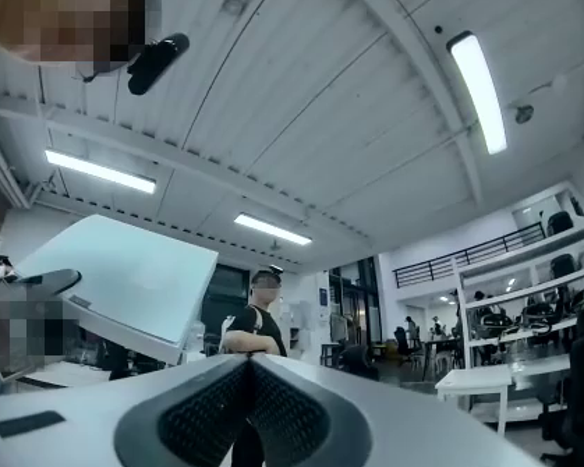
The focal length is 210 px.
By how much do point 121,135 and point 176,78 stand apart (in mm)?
867

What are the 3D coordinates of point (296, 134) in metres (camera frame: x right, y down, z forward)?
(0.060, -0.955, 1.967)

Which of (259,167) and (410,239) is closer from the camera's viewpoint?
(259,167)

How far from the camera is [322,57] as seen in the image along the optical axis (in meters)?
1.337

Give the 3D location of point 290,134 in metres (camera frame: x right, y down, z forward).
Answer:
(0.007, -0.959, 1.970)

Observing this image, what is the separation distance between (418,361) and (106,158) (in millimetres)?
7146

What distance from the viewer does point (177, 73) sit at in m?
1.309

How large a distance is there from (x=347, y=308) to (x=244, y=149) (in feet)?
15.647

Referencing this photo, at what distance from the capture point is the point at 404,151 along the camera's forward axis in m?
2.102

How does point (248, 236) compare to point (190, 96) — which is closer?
point (190, 96)

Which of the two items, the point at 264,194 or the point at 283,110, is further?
the point at 264,194

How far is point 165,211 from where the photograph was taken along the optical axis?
314.7cm

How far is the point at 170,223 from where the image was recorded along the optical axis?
353.9 cm

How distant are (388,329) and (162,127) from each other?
20.837 ft

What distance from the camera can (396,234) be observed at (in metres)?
3.793

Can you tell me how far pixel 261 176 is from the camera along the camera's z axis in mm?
2497

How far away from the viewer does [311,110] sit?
68.61 inches
